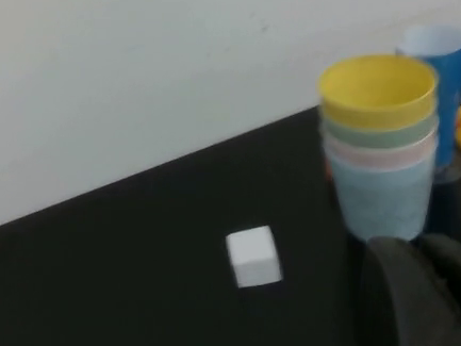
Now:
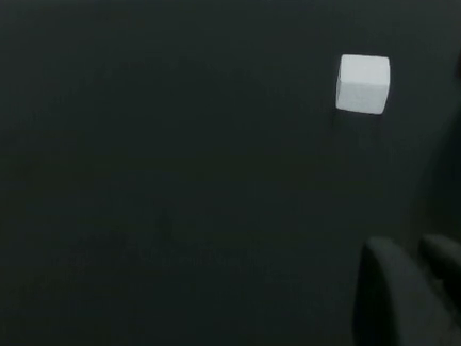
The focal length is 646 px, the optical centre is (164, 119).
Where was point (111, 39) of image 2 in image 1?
[16, 281]
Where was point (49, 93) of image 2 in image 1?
out of view
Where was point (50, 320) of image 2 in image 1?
out of view
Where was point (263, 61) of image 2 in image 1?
[163, 257]
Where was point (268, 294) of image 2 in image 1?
out of view
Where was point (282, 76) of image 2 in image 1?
[184, 268]
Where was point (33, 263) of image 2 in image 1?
out of view
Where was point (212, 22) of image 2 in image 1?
[107, 230]
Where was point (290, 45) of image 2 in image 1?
[182, 231]
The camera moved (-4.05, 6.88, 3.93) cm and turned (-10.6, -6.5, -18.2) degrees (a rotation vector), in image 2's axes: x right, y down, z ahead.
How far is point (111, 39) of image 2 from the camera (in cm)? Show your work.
Same point in image 1: (16, 281)
Lens distortion: small
With the camera's turn undone = (16, 281) rotated by (10.6, 6.5, 18.2) degrees = (70, 118)
Disparity in y = 118 − 39 = 79 px
Pixels from centre = 118 − 119 = -1 px
Depth = (focal length × move down − pixels from centre × move ahead) / disparity = (646 × 6.88 − (-1) × 3.93) / 79 = (4444.48 − (-3.93)) / 79 = 4448.41 / 79 = 56.3 cm
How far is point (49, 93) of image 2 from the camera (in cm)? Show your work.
Same point in image 1: out of view, so can't triangulate
Estimated depth ≈ 51.0 cm
